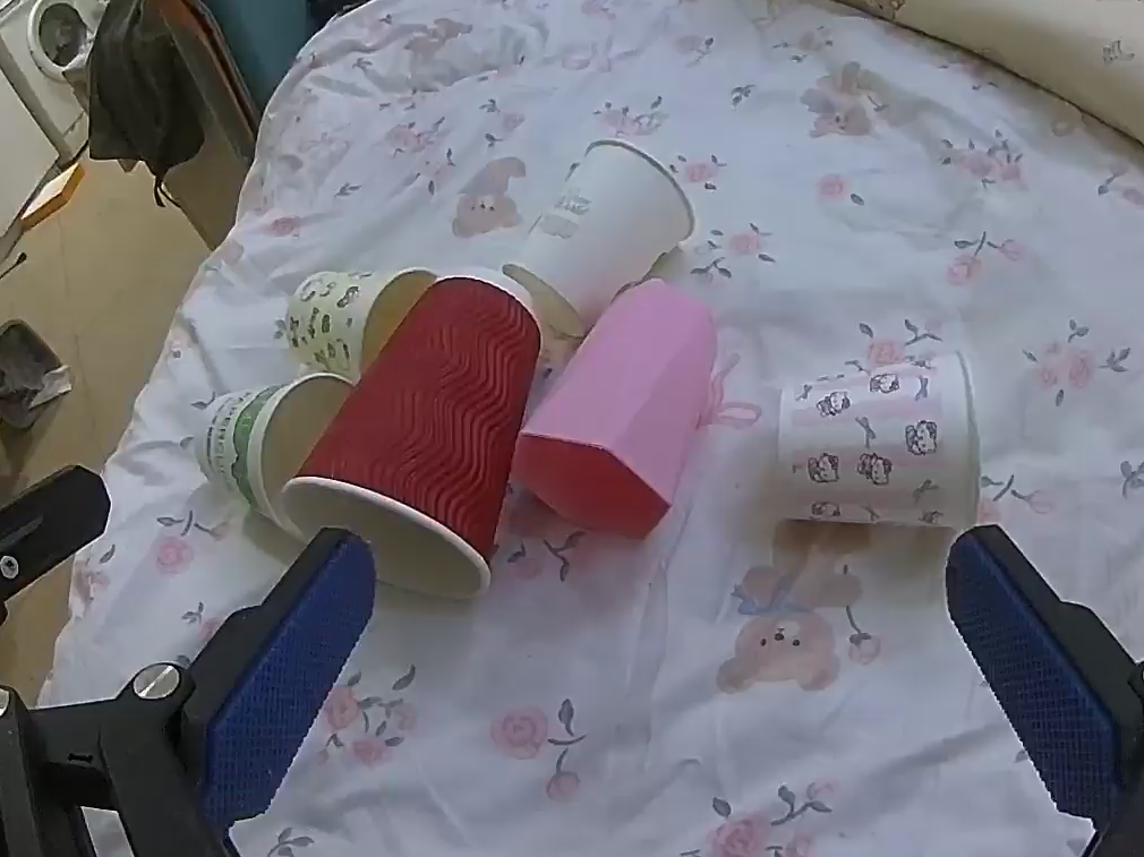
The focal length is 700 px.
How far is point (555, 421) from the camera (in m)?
0.248
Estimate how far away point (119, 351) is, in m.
1.142
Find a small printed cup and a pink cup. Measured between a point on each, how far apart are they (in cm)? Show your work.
Small printed cup: at (621, 207), depth ≈ 32.3 cm
Pink cup: at (603, 448), depth ≈ 23.7 cm
Difference in the image plane ≈ 9.9 cm
Depth difference = 32.3 − 23.7 = 8.6 cm
Distance = √(difference in the image plane² + depth difference²) = √(9.9² + 8.6²) = 13.1 cm
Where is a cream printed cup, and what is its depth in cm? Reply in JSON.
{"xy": [256, 438], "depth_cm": 24.5}
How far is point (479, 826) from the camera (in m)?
0.196
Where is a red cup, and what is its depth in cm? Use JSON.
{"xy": [407, 469], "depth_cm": 22.4}
